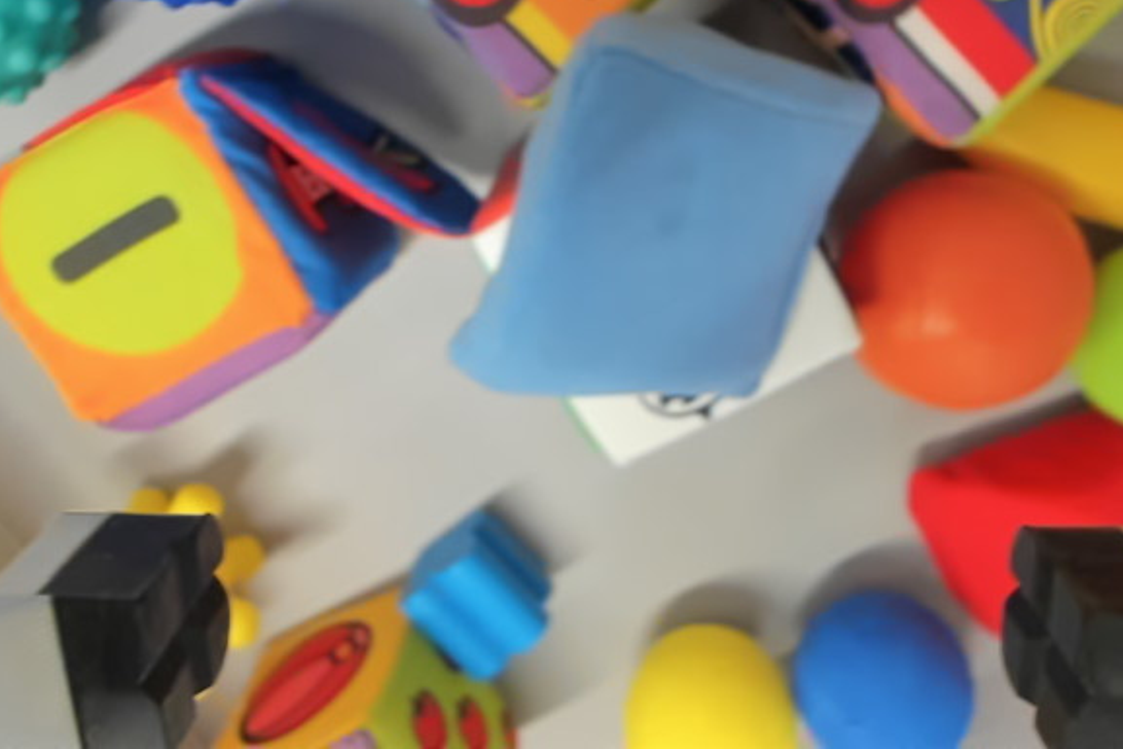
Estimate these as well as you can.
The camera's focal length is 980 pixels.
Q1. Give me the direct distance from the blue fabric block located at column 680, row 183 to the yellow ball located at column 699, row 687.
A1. 21.3 centimeters

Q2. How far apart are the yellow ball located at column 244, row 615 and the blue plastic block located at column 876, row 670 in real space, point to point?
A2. 21.0 centimeters

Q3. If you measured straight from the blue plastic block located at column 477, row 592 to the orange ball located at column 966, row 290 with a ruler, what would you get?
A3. 19.0 centimeters

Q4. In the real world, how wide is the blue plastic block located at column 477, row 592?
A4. 5.2 centimeters

